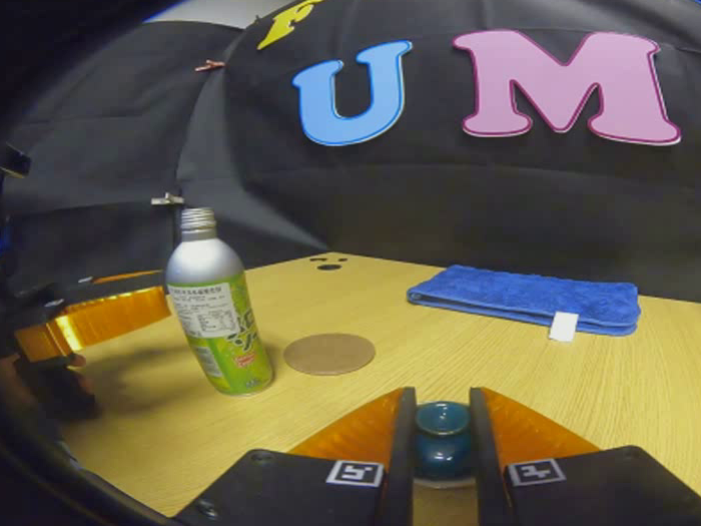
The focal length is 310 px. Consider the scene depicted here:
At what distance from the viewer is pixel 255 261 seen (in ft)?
2.91

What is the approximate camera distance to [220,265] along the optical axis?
20.4 cm

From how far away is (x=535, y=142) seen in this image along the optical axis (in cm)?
36.8

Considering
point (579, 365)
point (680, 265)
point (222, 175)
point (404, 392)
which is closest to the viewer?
point (404, 392)

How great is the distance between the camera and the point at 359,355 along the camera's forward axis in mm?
295

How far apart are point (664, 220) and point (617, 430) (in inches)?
14.89

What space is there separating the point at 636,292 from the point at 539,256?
0.19 metres

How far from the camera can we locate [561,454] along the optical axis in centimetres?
5.6

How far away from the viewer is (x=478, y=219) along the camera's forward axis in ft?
1.63

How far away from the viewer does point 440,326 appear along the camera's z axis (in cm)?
34.3

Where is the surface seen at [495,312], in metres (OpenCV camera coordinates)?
(0.184, 0.071, 0.354)

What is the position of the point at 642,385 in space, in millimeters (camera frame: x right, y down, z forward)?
(248, 121, 147)

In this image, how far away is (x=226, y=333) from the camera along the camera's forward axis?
0.21 m

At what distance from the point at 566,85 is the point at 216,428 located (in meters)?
0.63

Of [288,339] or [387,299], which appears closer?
[288,339]

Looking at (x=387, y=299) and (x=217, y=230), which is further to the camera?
(x=217, y=230)

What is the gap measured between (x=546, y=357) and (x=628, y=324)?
13.3 centimetres

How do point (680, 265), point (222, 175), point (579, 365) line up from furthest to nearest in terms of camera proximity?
point (222, 175) > point (680, 265) > point (579, 365)

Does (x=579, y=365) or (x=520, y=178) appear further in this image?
(x=520, y=178)

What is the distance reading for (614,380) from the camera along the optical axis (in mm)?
171

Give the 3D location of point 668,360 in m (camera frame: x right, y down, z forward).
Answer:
(0.319, 0.110, 0.159)

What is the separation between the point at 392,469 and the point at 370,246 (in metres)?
0.65

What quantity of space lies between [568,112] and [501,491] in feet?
1.64
